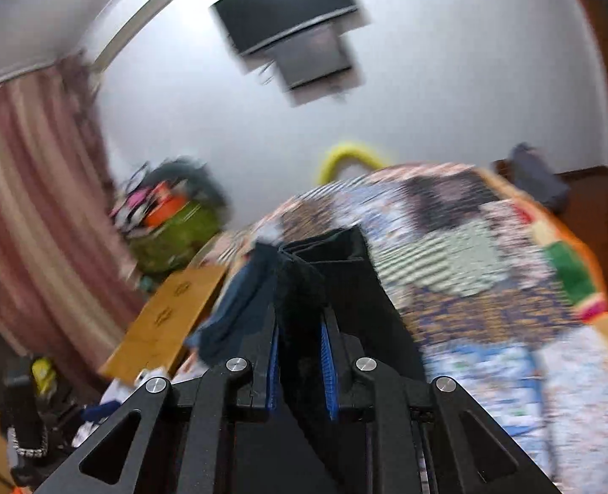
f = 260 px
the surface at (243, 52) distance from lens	113.6cm
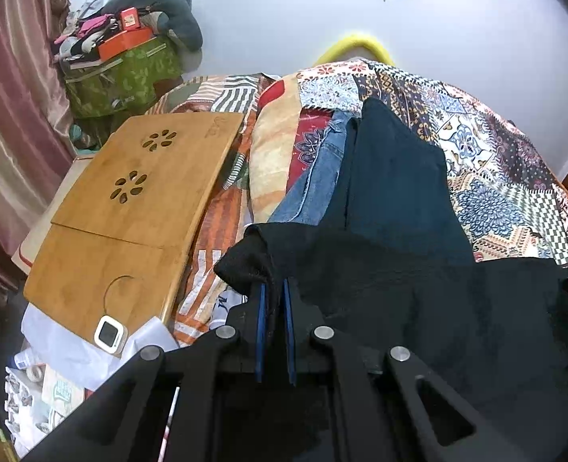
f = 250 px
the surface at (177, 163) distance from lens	40.4cm
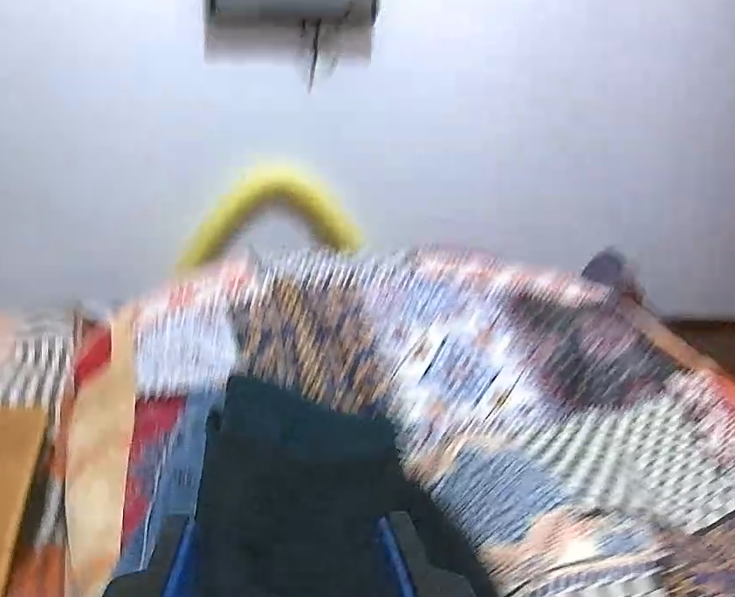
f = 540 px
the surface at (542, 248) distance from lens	171.9cm
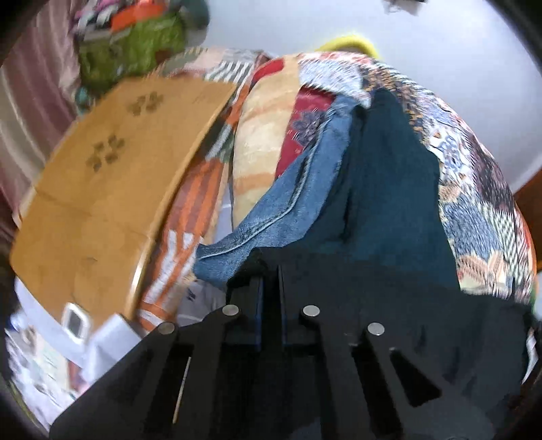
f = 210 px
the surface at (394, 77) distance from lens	32.4cm
